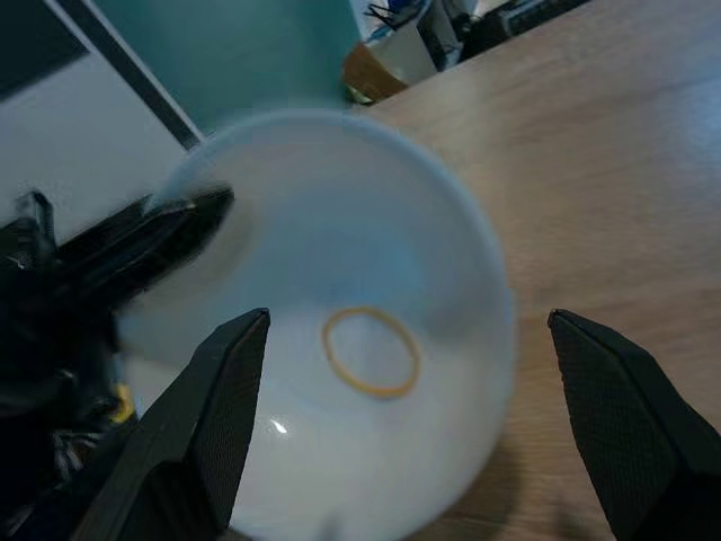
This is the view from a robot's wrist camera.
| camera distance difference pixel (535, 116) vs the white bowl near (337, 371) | 16.5 cm. |
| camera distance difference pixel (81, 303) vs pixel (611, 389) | 8.2 cm. |
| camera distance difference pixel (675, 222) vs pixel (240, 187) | 4.6 cm. |
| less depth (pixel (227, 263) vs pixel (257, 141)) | Pixel (257, 141). |
